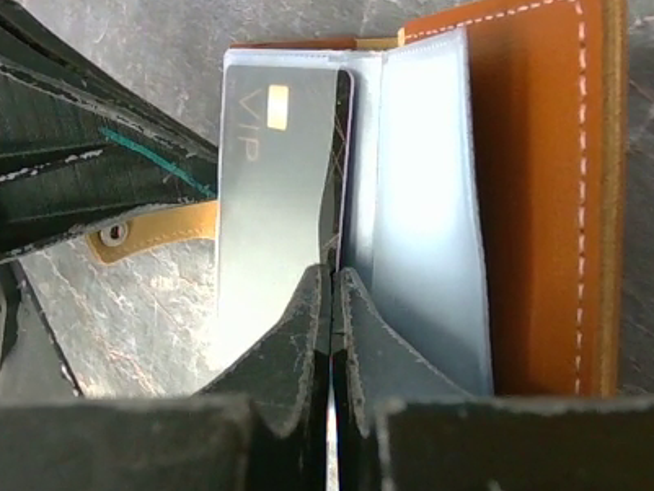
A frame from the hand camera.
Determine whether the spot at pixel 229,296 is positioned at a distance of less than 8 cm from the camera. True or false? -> False
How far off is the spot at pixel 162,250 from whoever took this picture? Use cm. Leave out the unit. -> 25.2
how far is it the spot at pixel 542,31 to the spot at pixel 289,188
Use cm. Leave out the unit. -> 8.4
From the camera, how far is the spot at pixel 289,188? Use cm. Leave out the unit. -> 16.4
